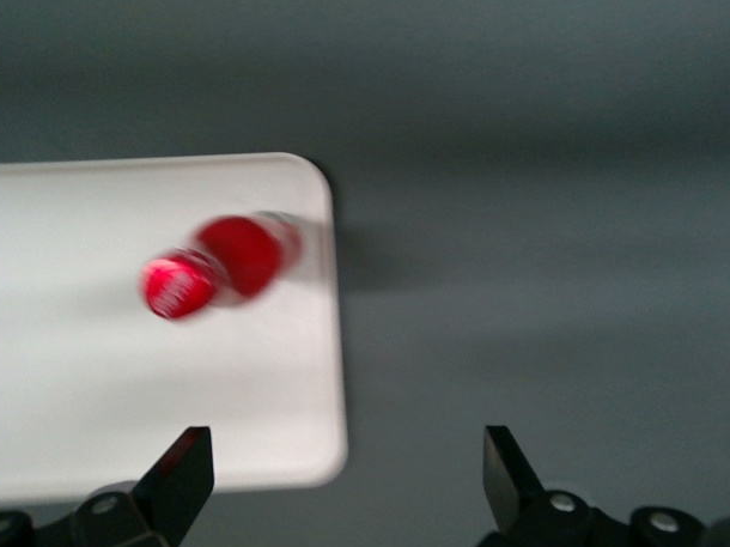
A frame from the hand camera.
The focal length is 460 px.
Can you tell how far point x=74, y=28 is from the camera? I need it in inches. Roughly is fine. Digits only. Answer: 13
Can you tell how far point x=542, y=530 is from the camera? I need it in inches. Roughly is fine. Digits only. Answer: 3
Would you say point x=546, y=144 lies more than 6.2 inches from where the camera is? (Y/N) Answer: Y
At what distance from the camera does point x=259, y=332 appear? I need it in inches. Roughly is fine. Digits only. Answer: 14
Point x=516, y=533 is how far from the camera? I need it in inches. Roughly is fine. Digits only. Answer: 3
